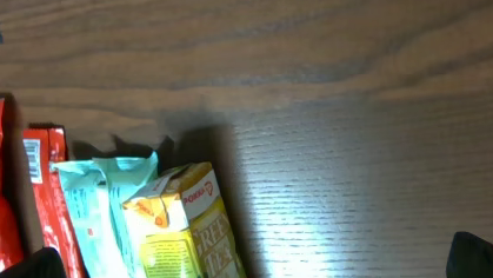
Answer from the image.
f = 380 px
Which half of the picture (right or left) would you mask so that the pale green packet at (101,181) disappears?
left
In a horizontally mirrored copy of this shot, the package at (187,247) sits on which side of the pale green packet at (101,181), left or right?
left
